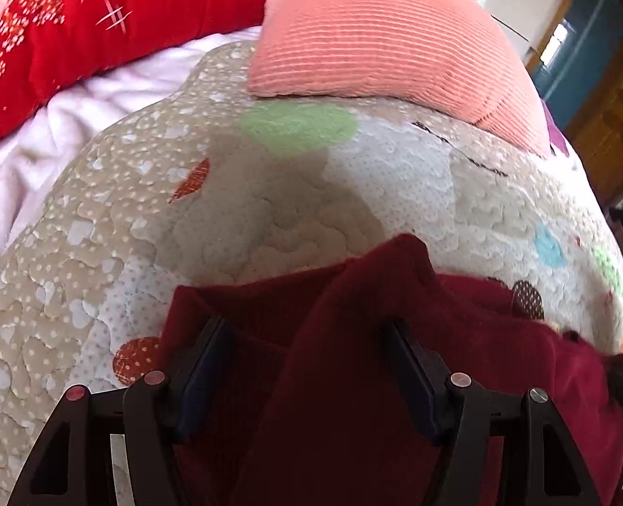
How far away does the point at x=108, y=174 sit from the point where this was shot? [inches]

5.8 inches.

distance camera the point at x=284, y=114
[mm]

208 millimeters.

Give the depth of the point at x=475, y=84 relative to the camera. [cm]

23.5 centimeters.

